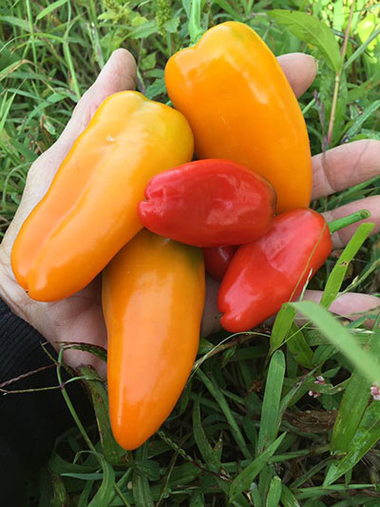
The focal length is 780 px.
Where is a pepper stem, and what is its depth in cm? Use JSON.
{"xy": [348, 220], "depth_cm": 34.9}
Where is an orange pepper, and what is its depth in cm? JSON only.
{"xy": [150, 330], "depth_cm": 32.5}
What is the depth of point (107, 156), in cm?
33.7
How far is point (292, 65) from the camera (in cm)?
39.5
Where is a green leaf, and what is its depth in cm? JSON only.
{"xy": [272, 401], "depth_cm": 32.0}
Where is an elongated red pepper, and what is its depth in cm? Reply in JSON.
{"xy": [275, 267], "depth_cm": 34.8}
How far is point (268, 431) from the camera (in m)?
0.322
